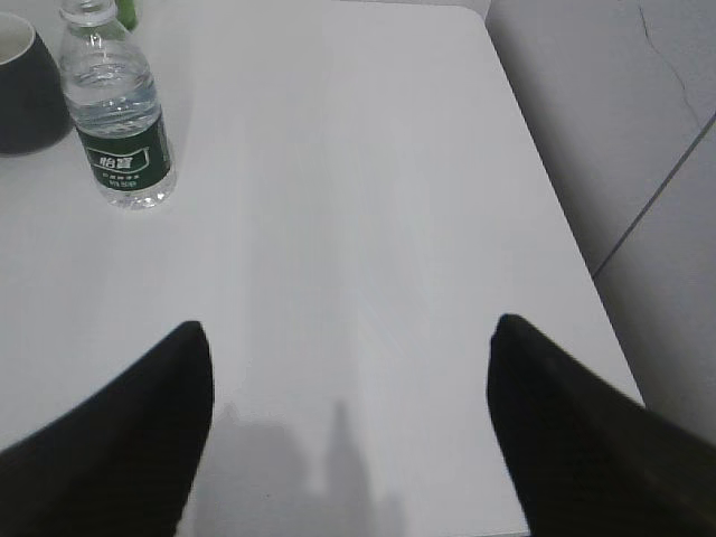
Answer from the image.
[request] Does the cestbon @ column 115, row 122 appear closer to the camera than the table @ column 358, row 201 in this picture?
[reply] yes
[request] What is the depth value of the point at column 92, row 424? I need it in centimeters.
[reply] around 7.9 cm
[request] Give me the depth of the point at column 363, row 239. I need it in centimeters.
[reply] around 41.8 cm
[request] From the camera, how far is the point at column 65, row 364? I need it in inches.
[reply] around 13.3 in
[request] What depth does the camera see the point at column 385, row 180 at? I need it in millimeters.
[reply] around 463 mm
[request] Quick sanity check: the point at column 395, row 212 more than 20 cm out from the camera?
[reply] yes
